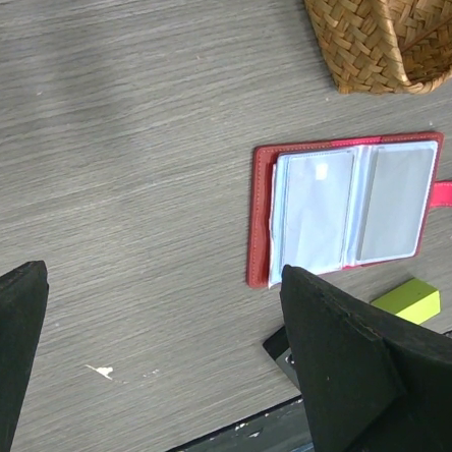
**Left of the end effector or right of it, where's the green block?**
right

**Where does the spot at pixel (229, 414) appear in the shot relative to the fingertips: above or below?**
below

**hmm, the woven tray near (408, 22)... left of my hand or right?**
right

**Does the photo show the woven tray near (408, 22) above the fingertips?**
yes

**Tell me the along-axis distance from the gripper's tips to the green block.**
9.5 cm

